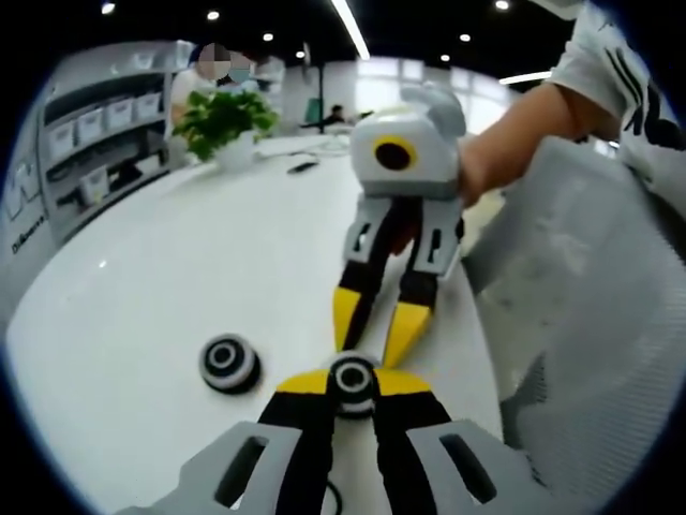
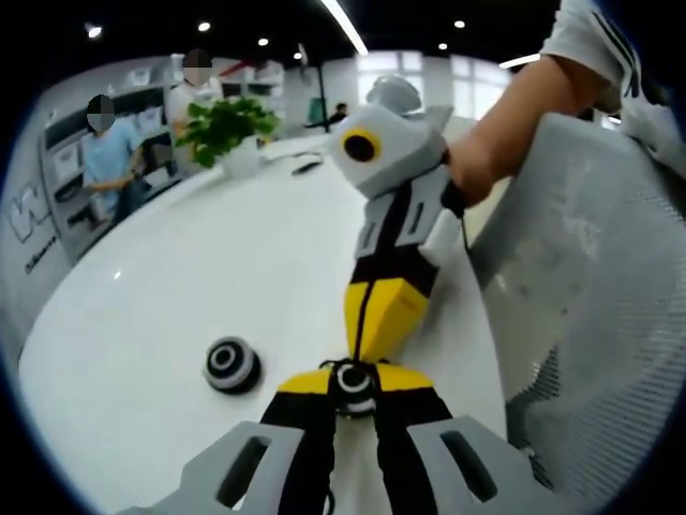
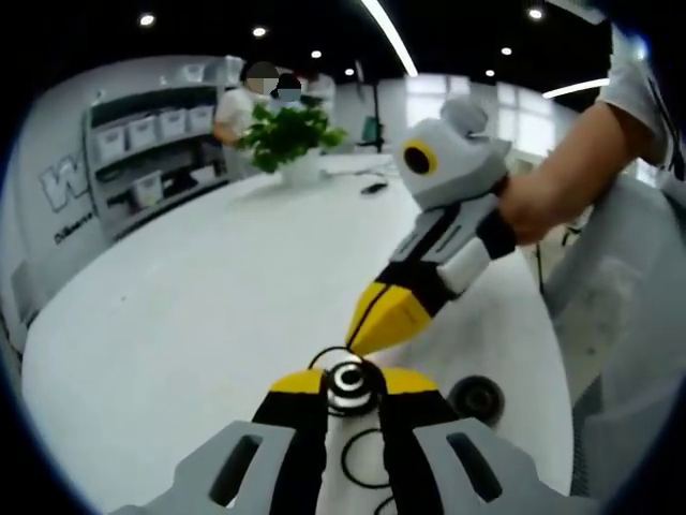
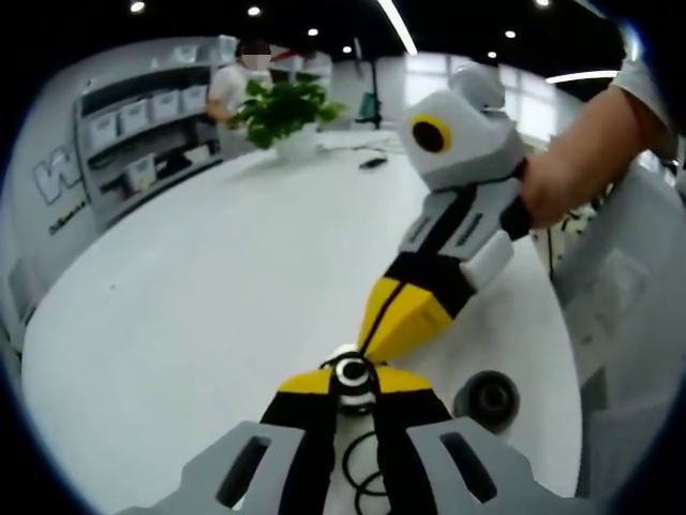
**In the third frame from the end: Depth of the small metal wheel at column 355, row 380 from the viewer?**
About 12.1 centimeters

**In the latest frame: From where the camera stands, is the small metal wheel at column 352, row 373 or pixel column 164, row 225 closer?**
The small metal wheel at column 352, row 373

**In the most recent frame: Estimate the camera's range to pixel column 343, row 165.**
About 58.6 centimeters

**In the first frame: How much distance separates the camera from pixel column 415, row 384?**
About 8.4 centimeters

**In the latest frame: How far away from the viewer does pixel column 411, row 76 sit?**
About 329.2 centimeters

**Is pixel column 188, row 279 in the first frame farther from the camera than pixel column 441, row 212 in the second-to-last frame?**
Yes

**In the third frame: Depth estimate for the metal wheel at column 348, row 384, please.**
About 13.2 centimeters

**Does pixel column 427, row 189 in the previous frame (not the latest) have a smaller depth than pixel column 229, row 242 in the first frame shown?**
Yes

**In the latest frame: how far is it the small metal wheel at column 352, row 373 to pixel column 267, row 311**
About 10.0 centimeters

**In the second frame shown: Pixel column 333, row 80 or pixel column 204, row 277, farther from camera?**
Pixel column 333, row 80

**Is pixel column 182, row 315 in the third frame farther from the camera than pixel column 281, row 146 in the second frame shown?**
No

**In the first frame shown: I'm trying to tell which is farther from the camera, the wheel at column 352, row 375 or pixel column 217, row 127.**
Pixel column 217, row 127

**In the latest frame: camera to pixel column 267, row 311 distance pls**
About 18.8 centimeters

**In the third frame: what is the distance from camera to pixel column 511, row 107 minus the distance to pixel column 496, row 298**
About 262.3 centimeters

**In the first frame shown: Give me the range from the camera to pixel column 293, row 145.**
About 103.5 centimeters

